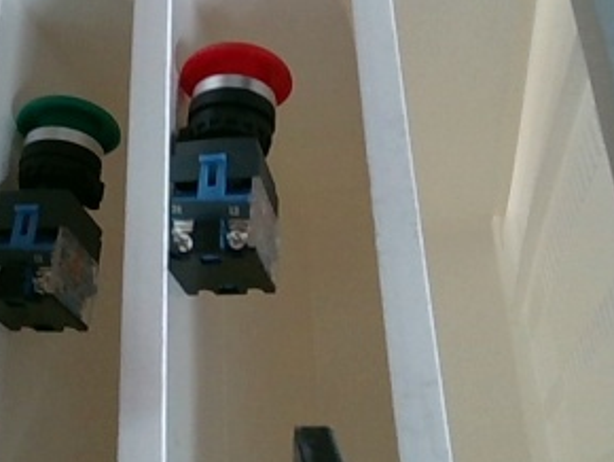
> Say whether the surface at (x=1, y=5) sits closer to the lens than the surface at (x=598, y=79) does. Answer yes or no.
No.
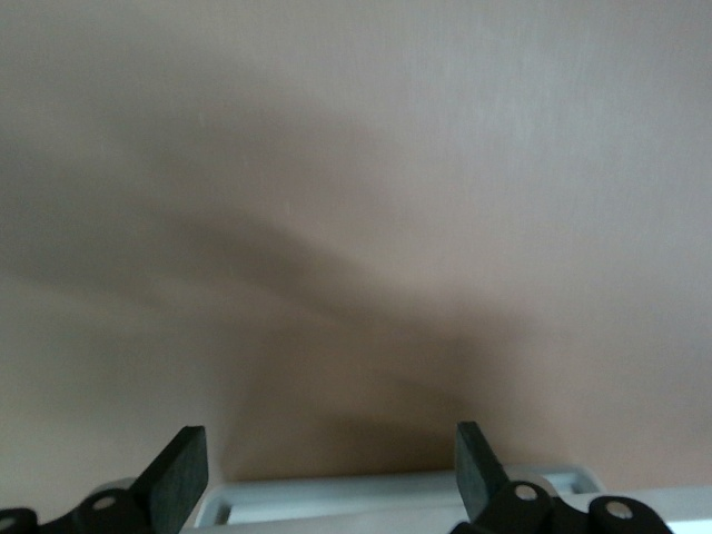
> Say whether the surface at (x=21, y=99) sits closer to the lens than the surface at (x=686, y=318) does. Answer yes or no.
Yes.
